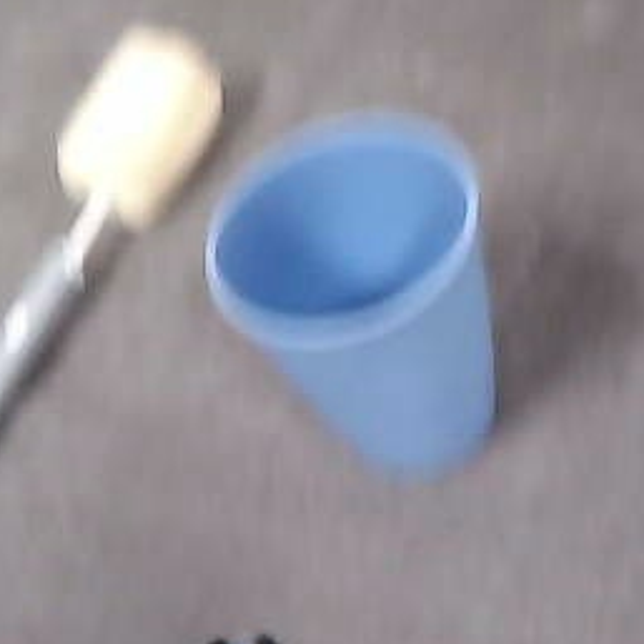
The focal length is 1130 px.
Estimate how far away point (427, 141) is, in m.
0.329
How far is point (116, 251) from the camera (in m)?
0.516
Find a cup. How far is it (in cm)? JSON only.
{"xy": [342, 246], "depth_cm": 38.0}
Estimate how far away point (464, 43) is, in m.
0.497
